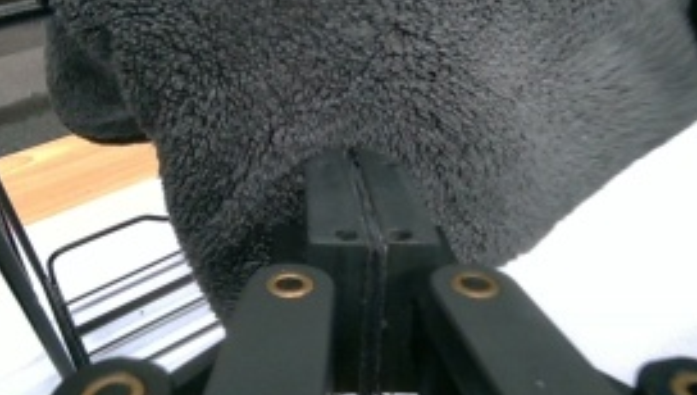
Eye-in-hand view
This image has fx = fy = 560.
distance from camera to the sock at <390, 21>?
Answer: 11.4 cm
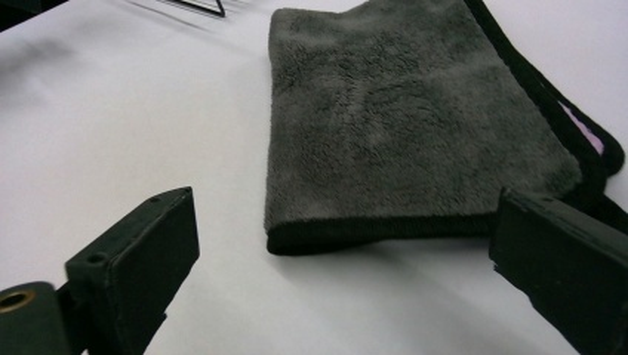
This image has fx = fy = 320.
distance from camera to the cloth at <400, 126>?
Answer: 16.8 cm
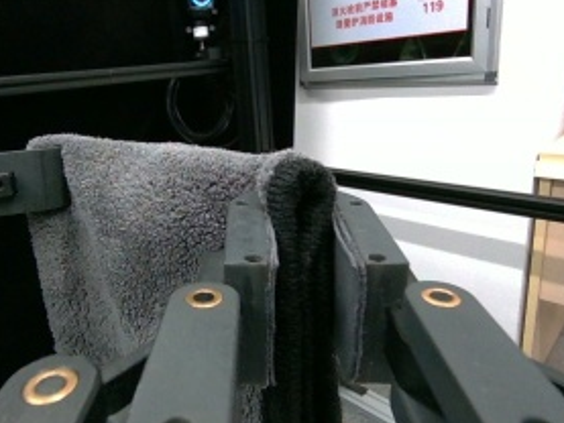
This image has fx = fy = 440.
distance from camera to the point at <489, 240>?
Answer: 128.7 cm
